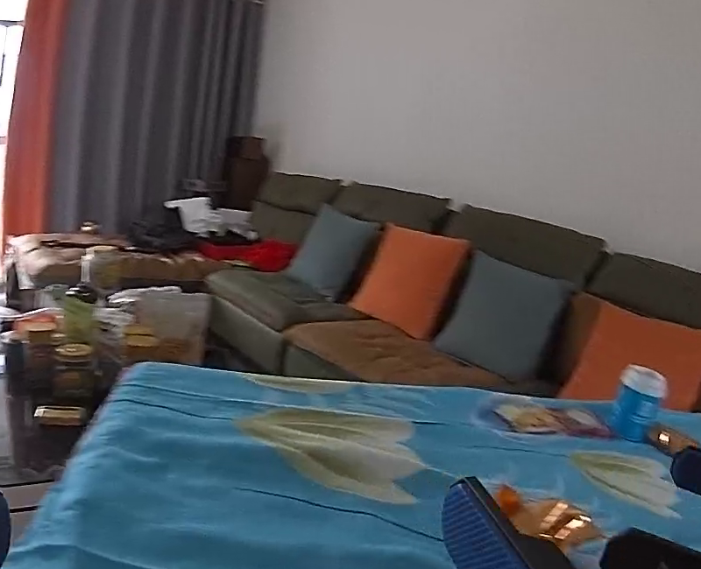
In the comparison between the surface at x=516, y=344 and the surface at x=504, y=35, the closer to the camera is the surface at x=516, y=344.
Comparing the surface at x=450, y=405 with the surface at x=244, y=136, the nearer to the camera is the surface at x=450, y=405.
Between the surface at x=477, y=382 and the surface at x=416, y=198, the lens is nearest to the surface at x=477, y=382.
The vector from the surface at x=477, y=382 to the surface at x=450, y=405 has a length of 110 cm.
The distance of the surface at x=516, y=344 from the surface at x=416, y=198 is about 100 cm.
From the lens, the surface at x=387, y=547 is about 31 cm away.
